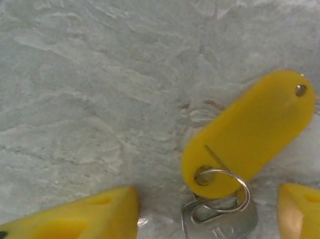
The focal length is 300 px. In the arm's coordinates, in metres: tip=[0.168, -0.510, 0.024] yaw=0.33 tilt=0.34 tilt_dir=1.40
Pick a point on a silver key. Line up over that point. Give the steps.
Silver key: pixel (217, 228)
Spot straight below the gripper: (206, 201)
Error right in the picture ~ 0.004 m
Error up in the picture ~ -0.012 m
Picture right, in the arm's axes = (cos(yaw), sin(yaw)) = (cos(0.33), sin(0.33)) = (0.946, 0.324)
Picture up, in the arm's axes = (-sin(yaw), cos(yaw)) = (-0.324, 0.946)
Move = error right * picture right + error up * picture up = 0.004 * (0.946, 0.324) + (-0.012) * (-0.324, 0.946) = (0.008, -0.010) m
Target = tip + move = (0.168, -0.510) + (0.008, -0.010) = (0.176, -0.520) m
Length of the move = sqrt(0.008**2 + (-0.010)**2) = 0.013 m
Lined up to begin with (within 0.02 m)? 0.013 < 0.02, so yes
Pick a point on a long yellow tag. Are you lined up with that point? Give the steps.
Long yellow tag: pixel (252, 130)
Spot straight below the gripper: (206, 201)
Error right in the picture ~ 0.014 m
Error up in the picture ~ 0.023 m
Picture right, in the arm's axes = (cos(yaw), sin(yaw)) = (cos(0.33), sin(0.33)) = (0.946, 0.324)
Picture up, in the arm's axes = (-sin(yaw), cos(yaw)) = (-0.324, 0.946)
Move = error right * picture right + error up * picture up = 0.014 * (0.946, 0.324) + 0.023 * (-0.324, 0.946) = (0.006, 0.026) m
Target = tip + move = (0.168, -0.510) + (0.006, 0.026) = (0.174, -0.484) m
Length of the move = sqrt(0.006**2 + 0.026**2) = 0.027 m
Lined up (within 0.02 m)? 0.027 >= 0.02, so no
